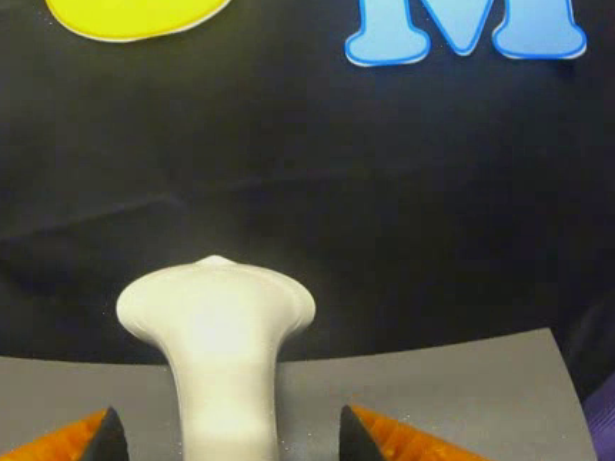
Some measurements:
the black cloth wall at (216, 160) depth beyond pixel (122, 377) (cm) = 39
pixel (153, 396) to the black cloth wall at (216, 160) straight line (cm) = 45
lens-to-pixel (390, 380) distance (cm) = 21
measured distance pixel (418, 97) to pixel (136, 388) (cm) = 52
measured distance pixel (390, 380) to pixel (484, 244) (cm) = 56
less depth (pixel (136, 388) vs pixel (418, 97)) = pixel (136, 388)
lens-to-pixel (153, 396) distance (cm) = 21
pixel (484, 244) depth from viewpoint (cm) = 71
